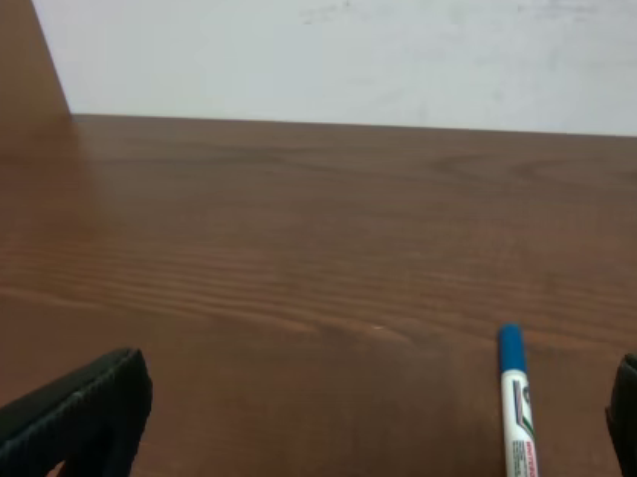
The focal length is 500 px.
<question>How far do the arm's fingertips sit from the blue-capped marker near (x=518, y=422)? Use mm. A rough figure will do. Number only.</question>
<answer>188</answer>
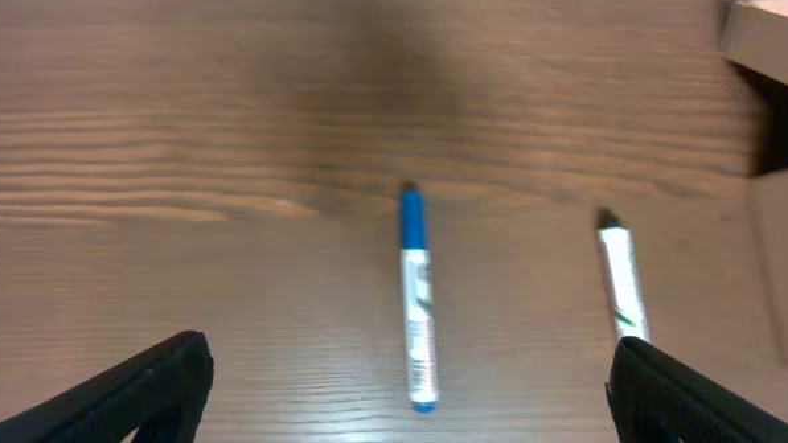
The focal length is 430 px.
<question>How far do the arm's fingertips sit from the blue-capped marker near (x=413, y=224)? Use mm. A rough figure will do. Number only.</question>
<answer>187</answer>
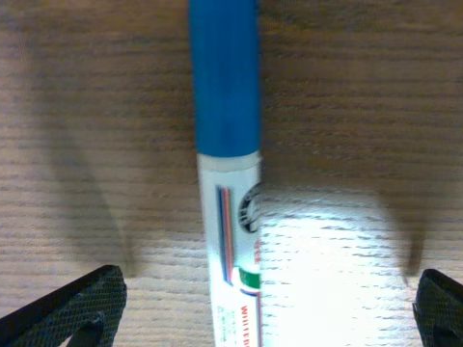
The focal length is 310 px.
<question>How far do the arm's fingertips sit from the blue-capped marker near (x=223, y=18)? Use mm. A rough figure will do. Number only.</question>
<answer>73</answer>
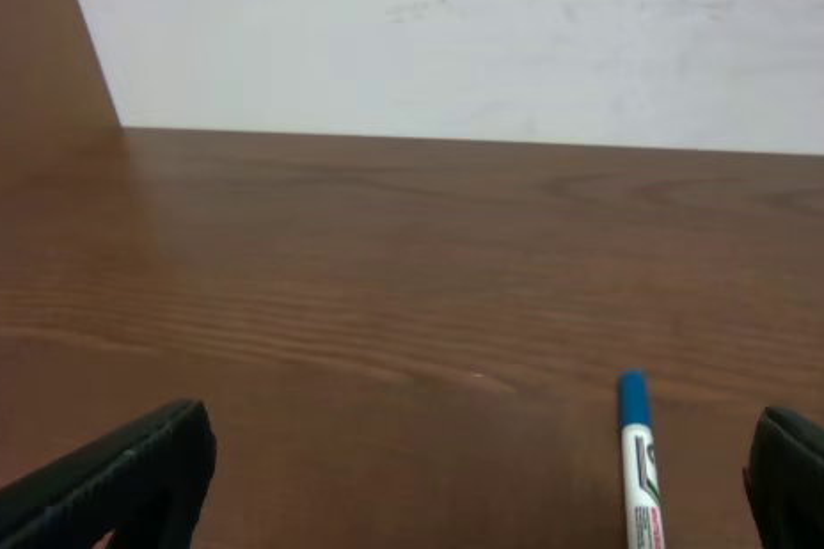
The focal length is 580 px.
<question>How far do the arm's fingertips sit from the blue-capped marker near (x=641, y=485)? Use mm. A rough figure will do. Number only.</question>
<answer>188</answer>
